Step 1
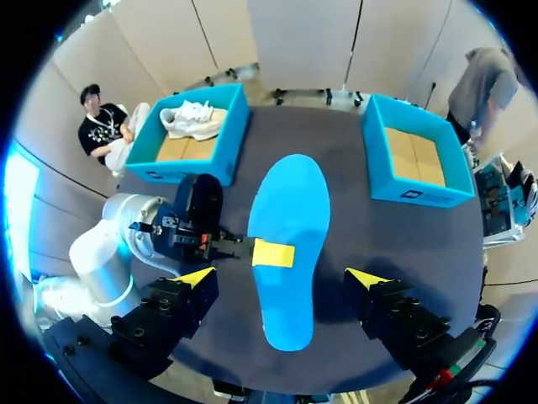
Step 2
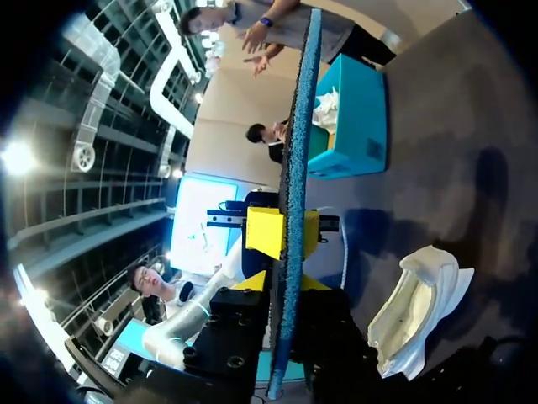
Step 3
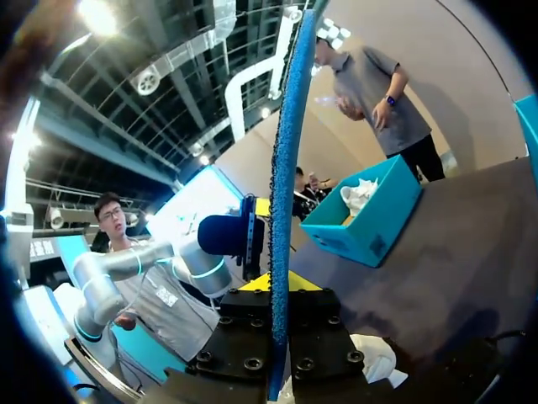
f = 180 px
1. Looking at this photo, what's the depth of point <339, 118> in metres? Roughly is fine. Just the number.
1.99
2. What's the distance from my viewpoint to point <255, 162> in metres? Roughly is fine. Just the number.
2.02
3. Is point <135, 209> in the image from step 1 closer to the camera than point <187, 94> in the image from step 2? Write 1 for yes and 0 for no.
1
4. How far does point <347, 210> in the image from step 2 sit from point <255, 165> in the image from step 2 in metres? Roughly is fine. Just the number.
1.59
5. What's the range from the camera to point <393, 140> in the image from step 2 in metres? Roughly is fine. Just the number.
0.32
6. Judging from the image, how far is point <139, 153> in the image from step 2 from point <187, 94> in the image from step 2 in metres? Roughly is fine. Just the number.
2.44
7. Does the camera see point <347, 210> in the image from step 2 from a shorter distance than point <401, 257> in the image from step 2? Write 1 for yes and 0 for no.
0
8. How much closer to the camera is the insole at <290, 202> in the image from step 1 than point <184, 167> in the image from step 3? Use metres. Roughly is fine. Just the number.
4.98
